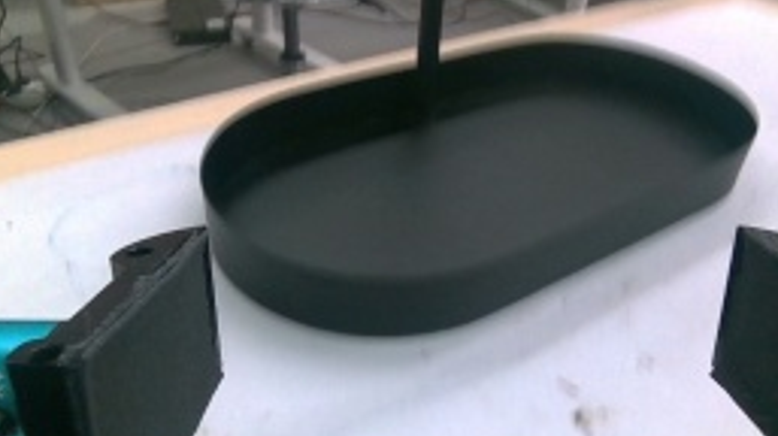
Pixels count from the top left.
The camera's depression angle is 36°.
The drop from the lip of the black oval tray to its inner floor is 2.8 centimeters.
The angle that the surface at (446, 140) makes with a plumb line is 89°.
